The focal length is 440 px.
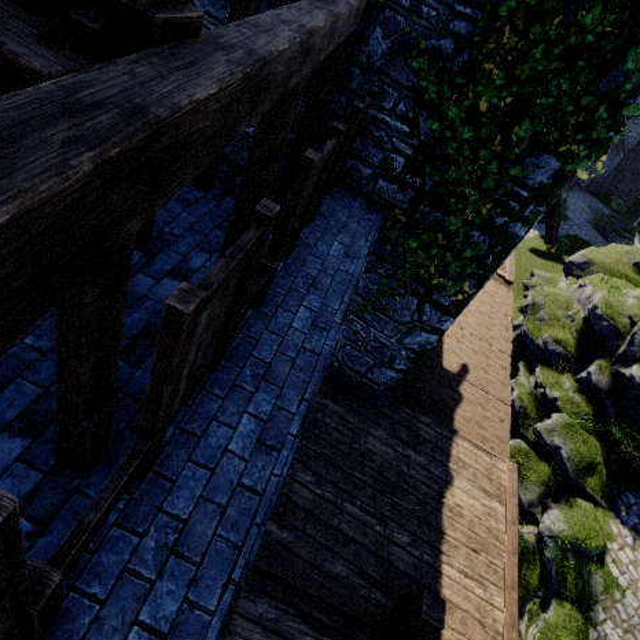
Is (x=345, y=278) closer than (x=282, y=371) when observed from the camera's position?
No

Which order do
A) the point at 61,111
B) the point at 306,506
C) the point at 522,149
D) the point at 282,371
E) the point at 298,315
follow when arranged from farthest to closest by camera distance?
the point at 306,506, the point at 522,149, the point at 298,315, the point at 282,371, the point at 61,111

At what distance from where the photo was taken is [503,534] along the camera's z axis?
8.67m

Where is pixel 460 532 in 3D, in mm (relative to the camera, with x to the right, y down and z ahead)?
(2553, 3779, 8380)

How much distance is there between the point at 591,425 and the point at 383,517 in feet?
39.8

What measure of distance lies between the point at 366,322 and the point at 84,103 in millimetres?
7697

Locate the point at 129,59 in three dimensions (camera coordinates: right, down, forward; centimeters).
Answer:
(-62, -85, 135)

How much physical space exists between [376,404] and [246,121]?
818 centimetres

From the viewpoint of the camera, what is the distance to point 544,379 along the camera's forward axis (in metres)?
18.0

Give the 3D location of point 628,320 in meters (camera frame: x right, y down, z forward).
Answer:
(12.76, -0.05, 18.18)

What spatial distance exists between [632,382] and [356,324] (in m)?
13.5

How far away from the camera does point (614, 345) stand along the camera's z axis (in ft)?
58.7

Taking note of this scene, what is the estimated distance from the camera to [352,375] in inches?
378

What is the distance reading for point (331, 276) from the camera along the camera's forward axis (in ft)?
17.7

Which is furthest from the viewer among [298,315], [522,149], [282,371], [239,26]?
[522,149]

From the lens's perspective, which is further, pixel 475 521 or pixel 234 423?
pixel 475 521

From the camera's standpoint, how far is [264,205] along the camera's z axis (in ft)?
9.13

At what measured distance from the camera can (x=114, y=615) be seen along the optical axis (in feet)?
8.68

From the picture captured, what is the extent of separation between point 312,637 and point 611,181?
65.1m

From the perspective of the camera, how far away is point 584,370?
710 inches

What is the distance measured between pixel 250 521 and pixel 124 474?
1008mm

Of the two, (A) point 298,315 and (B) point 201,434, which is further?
(A) point 298,315

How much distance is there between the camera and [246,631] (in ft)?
20.8
